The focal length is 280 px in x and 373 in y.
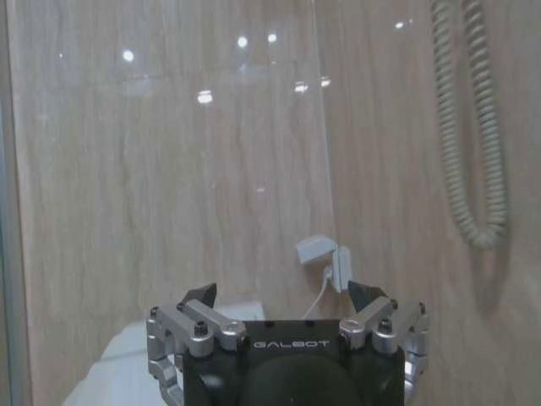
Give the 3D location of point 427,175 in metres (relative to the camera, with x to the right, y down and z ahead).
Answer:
(0.212, -0.034, 0.372)

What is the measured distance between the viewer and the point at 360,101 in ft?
1.94

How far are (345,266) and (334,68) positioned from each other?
41.0cm

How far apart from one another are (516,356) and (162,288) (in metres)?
0.80

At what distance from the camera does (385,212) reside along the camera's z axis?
0.50 meters

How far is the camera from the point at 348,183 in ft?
2.25

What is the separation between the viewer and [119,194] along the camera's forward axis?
0.84 m

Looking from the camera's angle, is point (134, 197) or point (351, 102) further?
point (134, 197)

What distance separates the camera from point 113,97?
87.2 centimetres

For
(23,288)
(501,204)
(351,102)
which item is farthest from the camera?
(23,288)

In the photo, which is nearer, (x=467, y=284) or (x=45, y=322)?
(x=467, y=284)

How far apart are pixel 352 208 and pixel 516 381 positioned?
0.43 metres

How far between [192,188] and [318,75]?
0.49 metres

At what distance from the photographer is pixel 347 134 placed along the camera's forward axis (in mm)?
684

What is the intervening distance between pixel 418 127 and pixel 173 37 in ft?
2.67

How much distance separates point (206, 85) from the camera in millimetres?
890

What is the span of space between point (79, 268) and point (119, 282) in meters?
0.12

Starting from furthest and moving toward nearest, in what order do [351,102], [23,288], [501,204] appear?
[23,288], [351,102], [501,204]

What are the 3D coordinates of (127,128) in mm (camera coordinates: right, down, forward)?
(-465, -191, 866)

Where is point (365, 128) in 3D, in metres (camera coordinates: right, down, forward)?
(0.195, -0.127, 0.572)

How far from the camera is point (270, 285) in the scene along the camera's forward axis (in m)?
0.84

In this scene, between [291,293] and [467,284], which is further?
[291,293]

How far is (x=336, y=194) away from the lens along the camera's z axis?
0.80 meters
